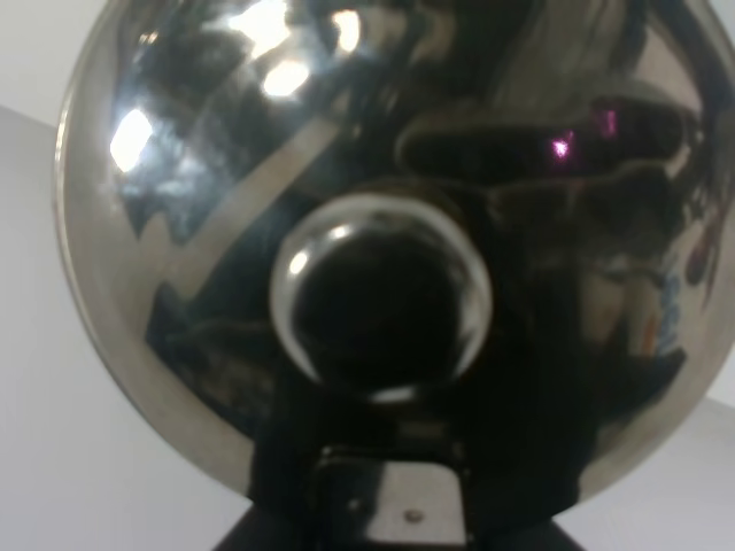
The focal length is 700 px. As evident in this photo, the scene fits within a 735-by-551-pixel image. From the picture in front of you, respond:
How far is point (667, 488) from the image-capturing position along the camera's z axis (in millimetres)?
445

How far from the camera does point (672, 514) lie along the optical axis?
17.38 inches

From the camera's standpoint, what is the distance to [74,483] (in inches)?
16.92

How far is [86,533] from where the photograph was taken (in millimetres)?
420

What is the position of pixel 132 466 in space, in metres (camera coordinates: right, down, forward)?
(-0.144, 0.120, 0.434)

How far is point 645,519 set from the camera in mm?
438

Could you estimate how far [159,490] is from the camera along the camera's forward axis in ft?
1.418

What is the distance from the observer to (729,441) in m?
0.457

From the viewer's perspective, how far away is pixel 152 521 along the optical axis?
16.75 inches

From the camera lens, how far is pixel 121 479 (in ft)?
1.416
